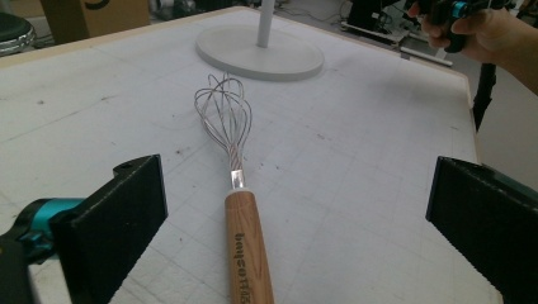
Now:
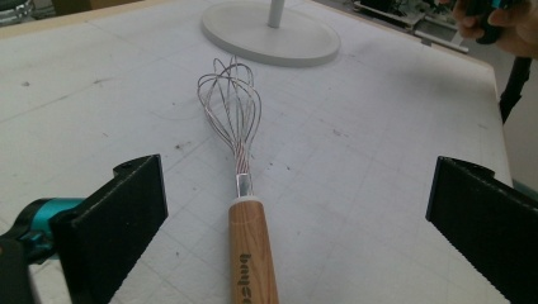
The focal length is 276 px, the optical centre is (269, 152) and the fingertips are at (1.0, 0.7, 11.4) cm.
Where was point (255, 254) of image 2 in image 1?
[248, 233]
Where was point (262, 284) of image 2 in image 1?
[254, 256]
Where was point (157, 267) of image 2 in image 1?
[164, 251]
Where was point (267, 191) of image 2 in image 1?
[258, 187]
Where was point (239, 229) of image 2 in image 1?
[234, 214]
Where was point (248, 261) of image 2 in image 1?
[242, 239]
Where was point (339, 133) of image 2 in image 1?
[323, 137]
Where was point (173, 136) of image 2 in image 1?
[174, 143]
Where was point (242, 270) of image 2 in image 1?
[237, 246]
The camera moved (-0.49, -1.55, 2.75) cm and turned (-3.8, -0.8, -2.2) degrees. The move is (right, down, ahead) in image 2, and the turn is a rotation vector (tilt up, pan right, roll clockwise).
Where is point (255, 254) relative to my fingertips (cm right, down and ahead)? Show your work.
Same point in image 1: (248, 233)
Lens distortion: small
Without the rotation = (248, 233) rotated by (3.8, 0.8, 2.2) degrees = (250, 213)
Parallax in y = 213 − 254 = -41 px
Pixels from centre = 213 − 152 = 61 px
Depth = (focal length × move down − pixels from centre × move ahead) ÷ parallax = (276 × (-1.55) − 61 × 2.75) ÷ (-41) = (-427.8 − 167.75) ÷ (-41) = -595.55 ÷ (-41) = 14.5 cm
Right of the camera = (x − centre x) × depth ÷ focal length = (255 − 269) × 14.5 ÷ 276 = -0.7 cm
Down from the camera = (y − centre y) × depth ÷ focal length = (254 − 152) × 14.5 ÷ 276 = 5.4 cm
From the fingertips = (right, down, depth) − fingertips = (-0.7, 5.4, 14.5) − (1.0, 0.7, 11.4) = (-1.7, 4.7, 3.1) cm
Between the fingers? no
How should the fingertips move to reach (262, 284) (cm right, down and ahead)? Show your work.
Same point in image 1: (254, 256)
Lens distortion: small
Without the rotation = (254, 256) rotated by (3.8, 0.8, 2.2) degrees = (255, 235)
Parallax in y = 235 − 284 = -49 px
Pixels from centre = 235 − 152 = 83 px
Depth = (focal length × move down − pixels from centre × move ahead) ÷ parallax = (276 × (-1.55) − 83 × 2.75) ÷ (-49) = (-427.8 − 228.25) ÷ (-49) = -656.05 ÷ (-49) = 13.4 cm
Right of the camera = (x − centre x) × depth ÷ focal length = (262 − 269) × 13.4 ÷ 276 = -0.3 cm
Down from the camera = (y − centre y) × depth ÷ focal length = (284 − 152) × 13.4 ÷ 276 = 6.4 cm
From the fingertips = (right, down, depth) − fingertips = (-0.3, 6.4, 13.4) − (1.0, 0.7, 11.4) = (-1.3, 5.7, 2.0) cm
Between the fingers? no
